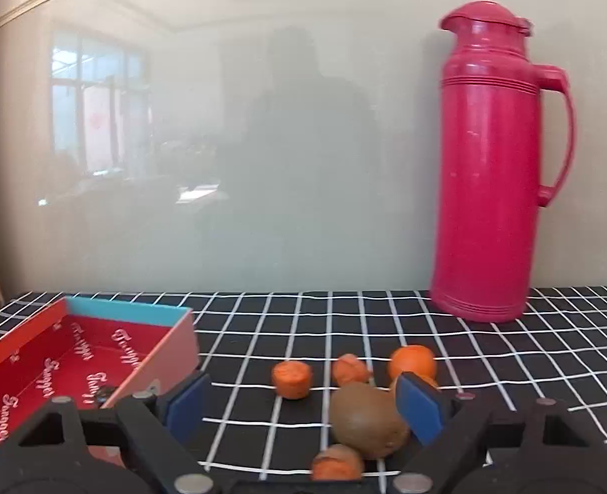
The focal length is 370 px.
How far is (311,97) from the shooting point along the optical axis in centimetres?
46.8

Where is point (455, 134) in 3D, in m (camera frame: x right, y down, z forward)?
(0.170, -0.131, 0.385)

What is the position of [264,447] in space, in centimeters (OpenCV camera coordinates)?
(-2.8, 13.8, 23.1)

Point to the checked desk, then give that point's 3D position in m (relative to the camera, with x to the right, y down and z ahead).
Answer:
[562, 350], at (0.282, 0.103, 0.320)

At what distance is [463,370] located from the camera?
30.7cm

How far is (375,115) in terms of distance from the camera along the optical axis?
46.8 centimetres

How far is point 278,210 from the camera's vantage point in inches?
20.07

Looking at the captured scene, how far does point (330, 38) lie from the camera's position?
44.5 centimetres

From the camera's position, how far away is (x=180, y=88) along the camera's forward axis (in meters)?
0.475

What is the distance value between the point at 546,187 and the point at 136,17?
23.81 inches

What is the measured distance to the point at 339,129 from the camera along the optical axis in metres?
0.477

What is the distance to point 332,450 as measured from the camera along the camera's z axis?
0.197m

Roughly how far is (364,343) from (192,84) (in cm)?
40.7

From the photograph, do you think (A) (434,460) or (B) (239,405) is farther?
(B) (239,405)

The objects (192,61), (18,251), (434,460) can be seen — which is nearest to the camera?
(434,460)

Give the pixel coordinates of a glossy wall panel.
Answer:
[213,150]

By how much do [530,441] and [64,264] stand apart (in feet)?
2.237

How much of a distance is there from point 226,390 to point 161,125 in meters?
0.381

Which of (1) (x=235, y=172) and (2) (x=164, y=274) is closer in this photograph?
(1) (x=235, y=172)
